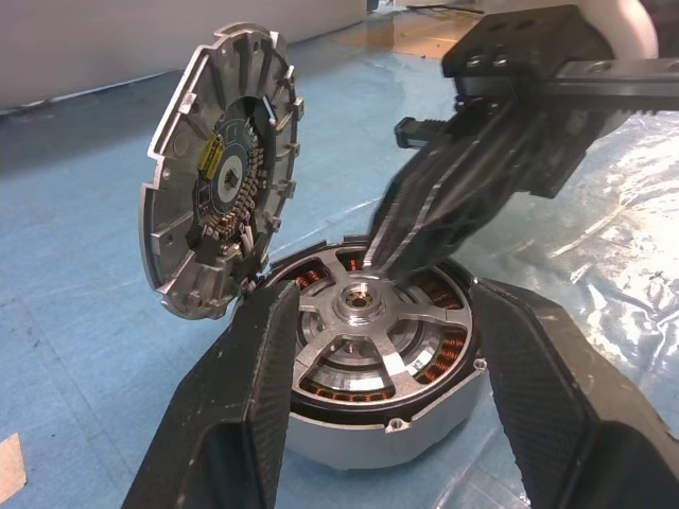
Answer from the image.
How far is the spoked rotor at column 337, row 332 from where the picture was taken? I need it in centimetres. 14.2
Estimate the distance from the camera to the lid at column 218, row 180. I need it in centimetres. 12.9
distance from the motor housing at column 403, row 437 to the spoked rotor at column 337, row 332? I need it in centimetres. 4.0
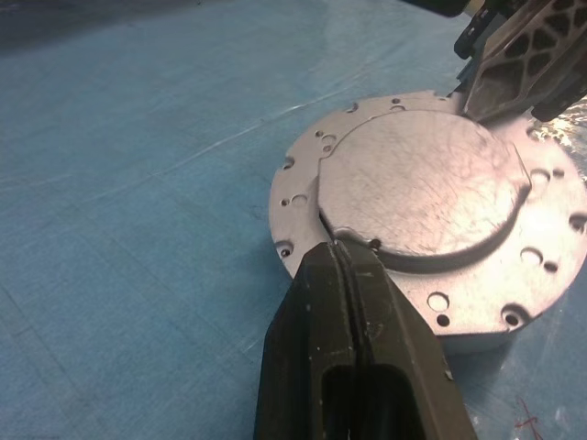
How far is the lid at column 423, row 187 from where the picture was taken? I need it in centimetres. 11.0
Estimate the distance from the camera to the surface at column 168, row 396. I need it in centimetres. 11.0
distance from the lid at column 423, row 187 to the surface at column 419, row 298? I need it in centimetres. 3.5
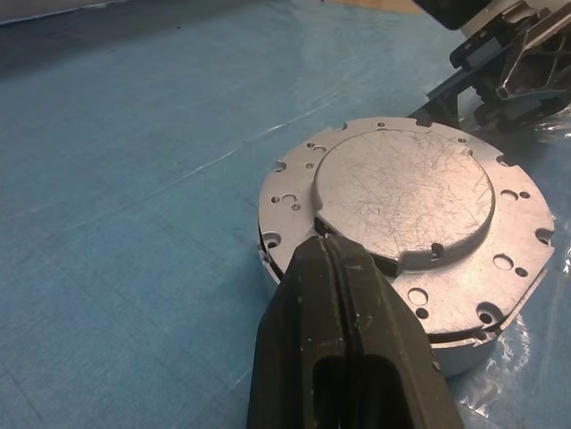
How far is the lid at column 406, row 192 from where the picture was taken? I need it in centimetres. 11.6
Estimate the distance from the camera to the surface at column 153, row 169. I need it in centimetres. 20.1
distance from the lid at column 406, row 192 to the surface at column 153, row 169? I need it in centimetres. 14.7
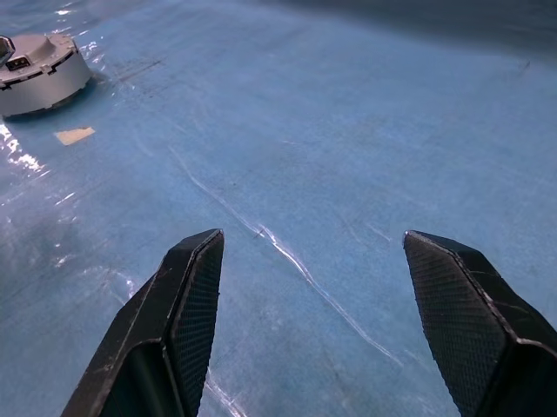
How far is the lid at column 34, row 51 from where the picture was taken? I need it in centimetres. 29.3
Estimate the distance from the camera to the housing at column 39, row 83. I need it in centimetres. 29.3
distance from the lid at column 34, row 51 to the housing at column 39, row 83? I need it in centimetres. 2.8
